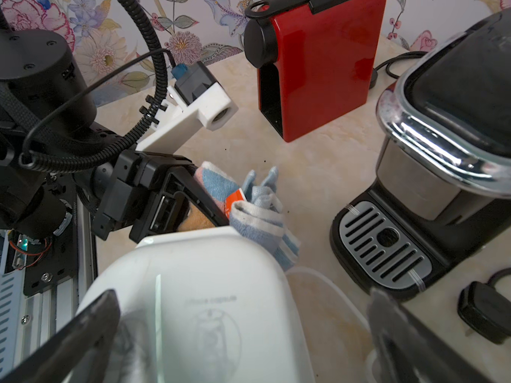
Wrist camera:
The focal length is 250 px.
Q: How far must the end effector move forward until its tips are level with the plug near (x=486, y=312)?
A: Something like 0.095 m.
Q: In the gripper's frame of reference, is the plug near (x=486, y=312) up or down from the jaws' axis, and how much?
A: You'd move 0.138 m down.
